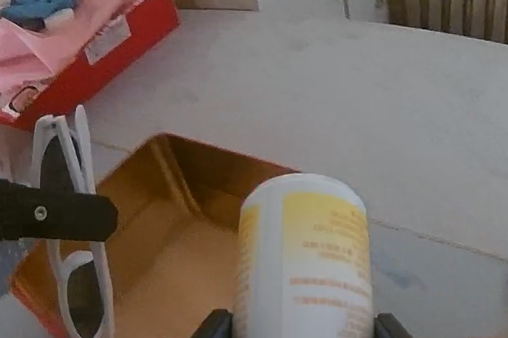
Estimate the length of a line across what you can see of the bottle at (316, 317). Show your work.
Real span ≈ 3.7 cm
Edge pixels: (234, 317), (373, 317)
Apparent span = 373 - 234 = 139 px
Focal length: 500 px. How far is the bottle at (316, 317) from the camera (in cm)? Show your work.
Depth = focal length * real span / apparent span = 500 * 3.7 / 139 = 13.3 cm
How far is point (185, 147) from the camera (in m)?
0.40
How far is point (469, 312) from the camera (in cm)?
31.9
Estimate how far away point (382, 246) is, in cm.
36.9
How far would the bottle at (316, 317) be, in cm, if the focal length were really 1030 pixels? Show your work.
Depth = focal length * real span / apparent span = 1030 * 3.7 / 139 = 27.4 cm
